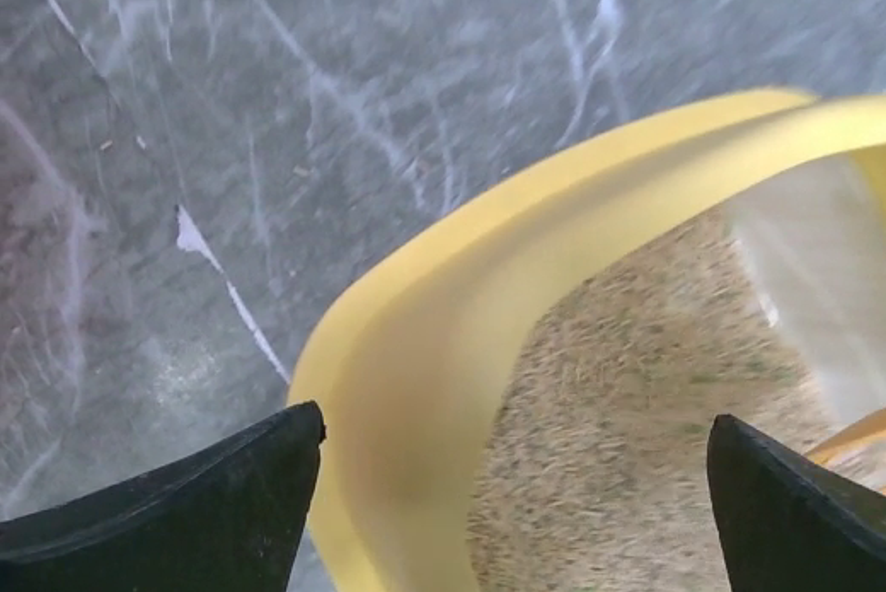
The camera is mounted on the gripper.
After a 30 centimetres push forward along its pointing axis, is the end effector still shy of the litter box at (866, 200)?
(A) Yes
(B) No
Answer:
(B)
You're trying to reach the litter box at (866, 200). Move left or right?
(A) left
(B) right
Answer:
(B)
